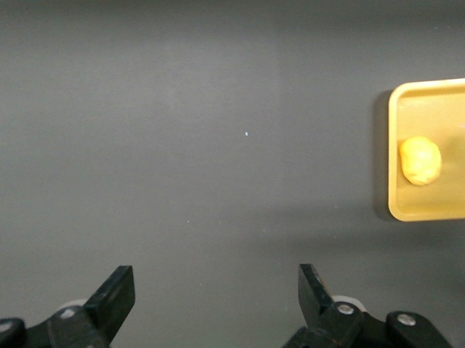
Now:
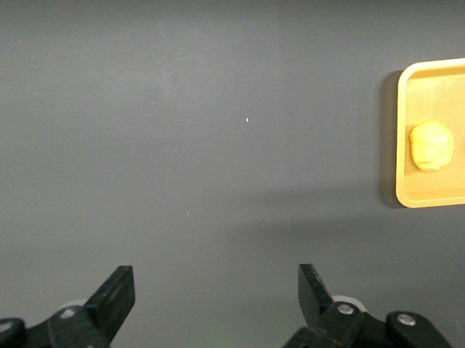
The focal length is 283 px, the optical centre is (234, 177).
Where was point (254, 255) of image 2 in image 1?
[251, 264]
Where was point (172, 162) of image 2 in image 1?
[175, 172]
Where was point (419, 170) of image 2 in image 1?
[410, 183]
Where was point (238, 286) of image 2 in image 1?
[236, 293]
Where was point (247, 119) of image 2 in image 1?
[246, 133]
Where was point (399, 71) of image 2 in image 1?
[390, 90]
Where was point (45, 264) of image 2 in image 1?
[50, 268]
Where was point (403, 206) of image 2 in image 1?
[396, 219]
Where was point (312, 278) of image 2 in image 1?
on the gripper
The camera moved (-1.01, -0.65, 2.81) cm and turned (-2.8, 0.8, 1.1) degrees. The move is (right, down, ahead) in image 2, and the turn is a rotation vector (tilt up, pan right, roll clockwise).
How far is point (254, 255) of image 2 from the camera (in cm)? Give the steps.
In image 1: (251, 264)
Lens distortion: small
Without the rotation = (251, 264) rotated by (2.8, -0.8, -1.1) degrees = (248, 249)
Disparity in x = 248 - 254 = -6 px, too small to triangulate
Depth ≈ 58.2 cm
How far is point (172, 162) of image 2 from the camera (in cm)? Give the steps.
In image 1: (175, 172)
Lens distortion: small
Without the rotation = (175, 172) rotated by (2.8, -0.8, -1.1) degrees = (171, 159)
Disparity in y = 159 - 162 = -3 px, too small to triangulate
Depth ≈ 54.7 cm
